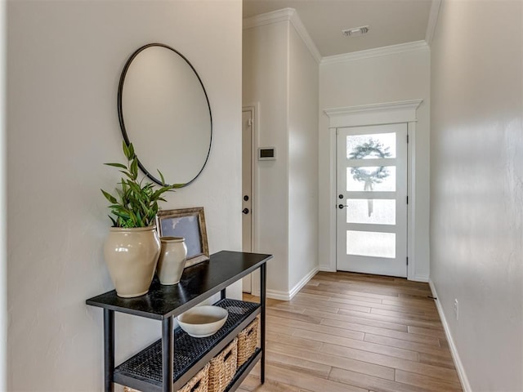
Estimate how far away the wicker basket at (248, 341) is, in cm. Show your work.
Edge pixels: (258, 316), (237, 367)
Physical size ≈ 30.2 cm
Size in the image = √((258 − 237)² + (367 − 316)²) = 55 px
Focal length ≈ 320 px
Depth = focal length × physical size ÷ size in the image = 320 × 30.2 ÷ 55 = 175.7 cm
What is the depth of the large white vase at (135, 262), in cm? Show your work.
Edge pixels: (131, 228), (131, 298)
Physical size ≈ 24.6 cm
Size in the image = 298 − 228 = 70 px
Depth = focal length × physical size ÷ size in the image = 320 × 24.6 ÷ 70 = 112.5 cm
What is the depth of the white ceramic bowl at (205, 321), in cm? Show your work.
Edge pixels: (176, 319), (227, 319)
Physical size ≈ 26.1 cm
Size in the image = 227 − 176 = 51 px
Depth = focal length × physical size ÷ size in the image = 320 × 26.1 ÷ 51 = 163.8 cm
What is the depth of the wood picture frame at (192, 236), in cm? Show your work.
Edge pixels: (186, 208), (186, 267)
Physical size ≈ 31.1 cm
Size in the image = 267 − 208 = 59 px
Depth = focal length × physical size ÷ size in the image = 320 × 31.1 ÷ 59 = 168.7 cm
